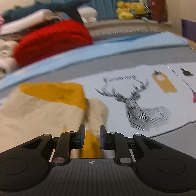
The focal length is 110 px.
The range from the camera to pixel (61, 151) is 6.5 centimetres.
The distance from the camera to the deer drawing located at (137, 108) is 30.5 centimetres.
Pixel (101, 85) has a depth from the camera of 41.3 centimetres.
The camera depth at the printed bedspread located at (161, 108) is 28.7 centimetres.
In this image, the depth of pixel (183, 60) is roughly 47.3 centimetres.
